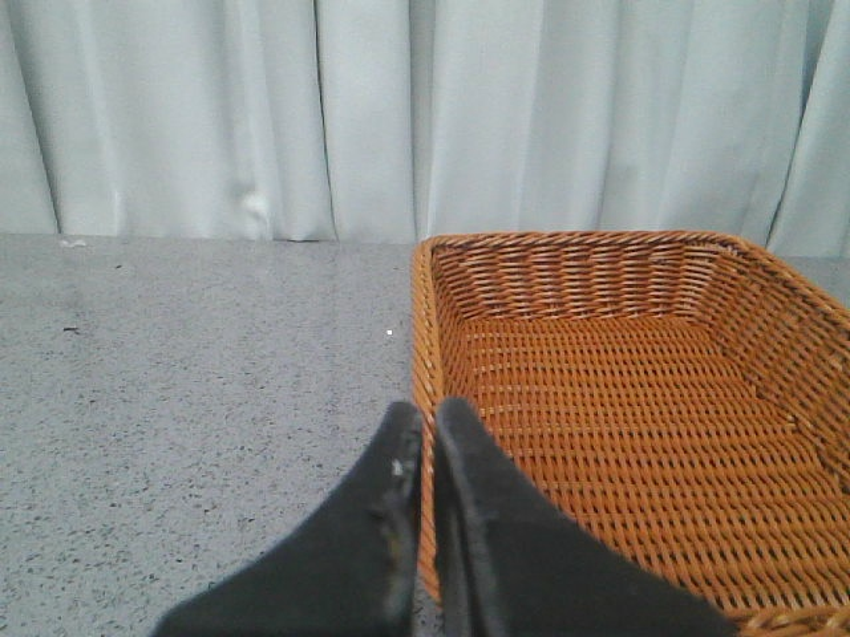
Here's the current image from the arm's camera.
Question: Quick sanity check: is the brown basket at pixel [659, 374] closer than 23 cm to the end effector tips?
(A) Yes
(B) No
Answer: B

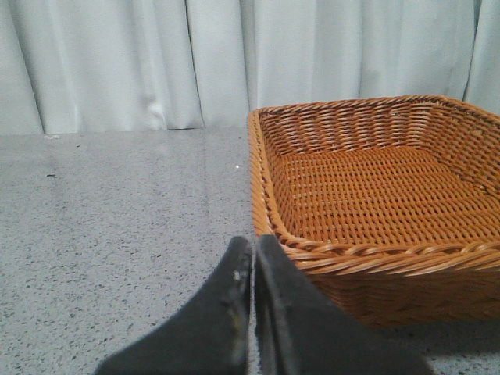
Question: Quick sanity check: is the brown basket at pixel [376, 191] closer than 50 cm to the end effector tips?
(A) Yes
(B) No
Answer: A

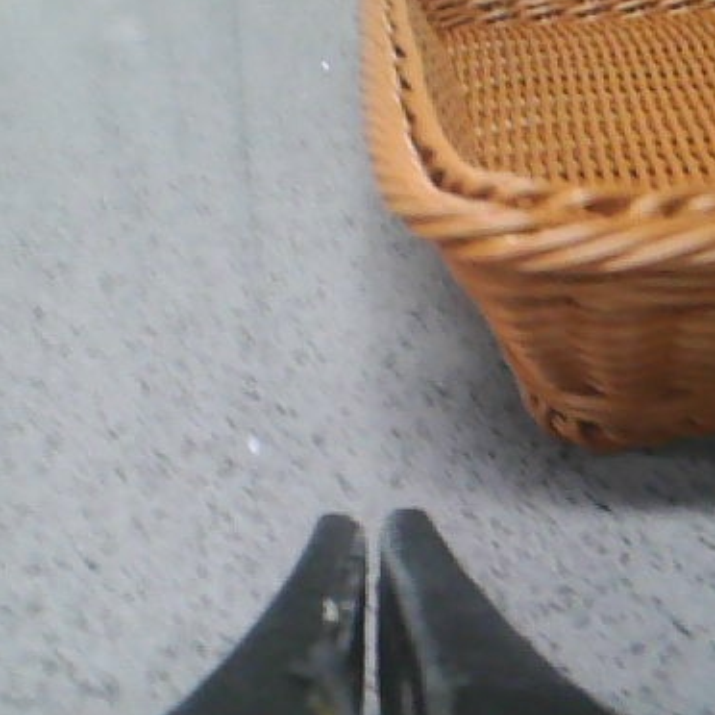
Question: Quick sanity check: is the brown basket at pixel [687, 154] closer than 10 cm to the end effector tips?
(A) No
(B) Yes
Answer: A

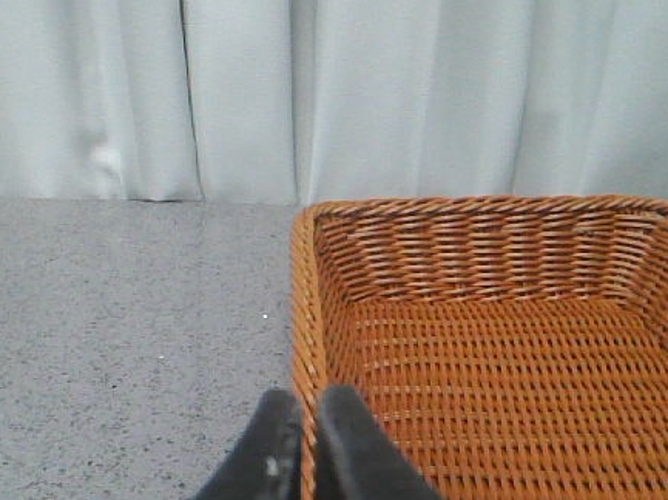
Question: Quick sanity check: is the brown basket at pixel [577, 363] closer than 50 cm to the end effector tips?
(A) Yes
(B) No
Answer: A

